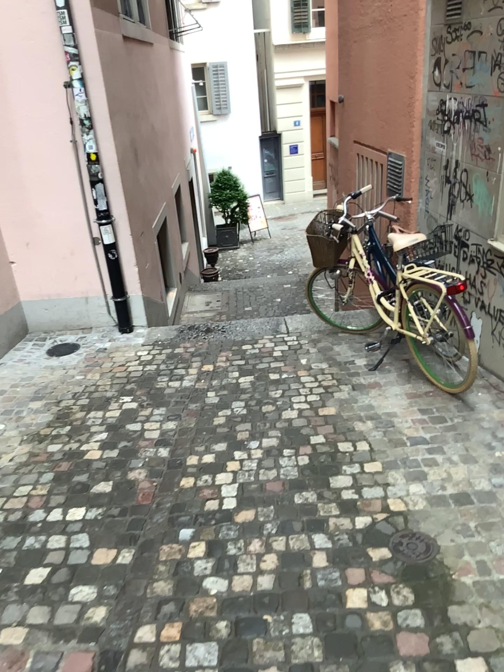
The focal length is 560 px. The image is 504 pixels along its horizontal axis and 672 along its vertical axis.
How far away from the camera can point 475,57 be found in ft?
11.0

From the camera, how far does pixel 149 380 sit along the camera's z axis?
13.0 ft

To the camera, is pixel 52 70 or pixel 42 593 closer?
pixel 42 593

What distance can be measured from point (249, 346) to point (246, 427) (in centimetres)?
131

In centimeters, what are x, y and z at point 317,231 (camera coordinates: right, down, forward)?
(52, -76, 432)

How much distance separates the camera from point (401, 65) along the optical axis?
4.48 m

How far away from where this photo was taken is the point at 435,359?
376 centimetres

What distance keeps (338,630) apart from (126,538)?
3.26 ft

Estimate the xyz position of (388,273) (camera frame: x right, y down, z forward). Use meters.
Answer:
(0.98, -0.40, 3.96)

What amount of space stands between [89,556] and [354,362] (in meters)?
2.28

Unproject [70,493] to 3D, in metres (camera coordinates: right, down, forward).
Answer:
(-0.88, 0.81, 2.72)

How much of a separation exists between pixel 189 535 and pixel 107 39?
394 cm

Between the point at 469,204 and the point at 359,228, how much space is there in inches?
32.1

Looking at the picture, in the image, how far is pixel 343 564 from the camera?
2.13 m

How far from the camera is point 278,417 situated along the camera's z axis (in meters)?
3.30

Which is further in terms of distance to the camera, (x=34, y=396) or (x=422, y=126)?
(x=422, y=126)

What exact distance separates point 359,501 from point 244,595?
27.8 inches

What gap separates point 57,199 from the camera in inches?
179

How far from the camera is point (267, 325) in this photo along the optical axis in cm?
490

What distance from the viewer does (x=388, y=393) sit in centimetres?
346

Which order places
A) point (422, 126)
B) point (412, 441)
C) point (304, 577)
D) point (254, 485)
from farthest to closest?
point (422, 126) > point (412, 441) > point (254, 485) > point (304, 577)

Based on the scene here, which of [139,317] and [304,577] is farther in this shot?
[139,317]

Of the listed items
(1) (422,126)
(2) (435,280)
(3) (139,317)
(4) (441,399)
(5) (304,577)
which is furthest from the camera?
(3) (139,317)
